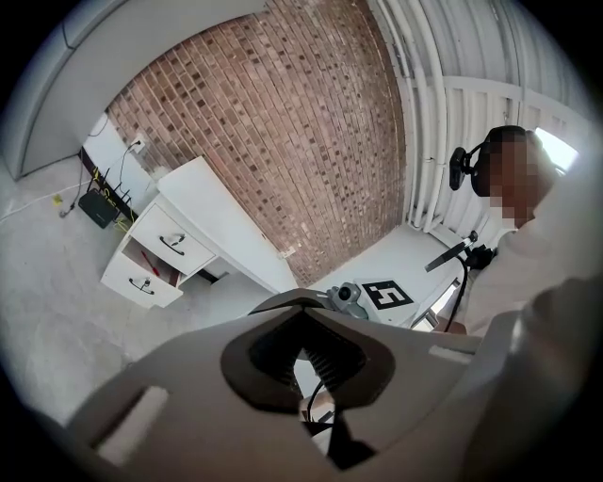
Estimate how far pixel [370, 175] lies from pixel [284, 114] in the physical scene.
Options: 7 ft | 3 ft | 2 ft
3 ft
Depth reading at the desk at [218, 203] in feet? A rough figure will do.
2 ft
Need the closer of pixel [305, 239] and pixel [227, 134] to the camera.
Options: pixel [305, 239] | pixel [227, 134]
pixel [227, 134]
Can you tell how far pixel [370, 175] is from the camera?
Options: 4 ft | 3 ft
4 ft
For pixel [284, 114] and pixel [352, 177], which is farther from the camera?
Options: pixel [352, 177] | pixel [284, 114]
pixel [352, 177]
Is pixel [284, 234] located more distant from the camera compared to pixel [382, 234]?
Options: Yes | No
No
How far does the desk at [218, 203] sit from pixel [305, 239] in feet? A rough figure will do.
3 ft
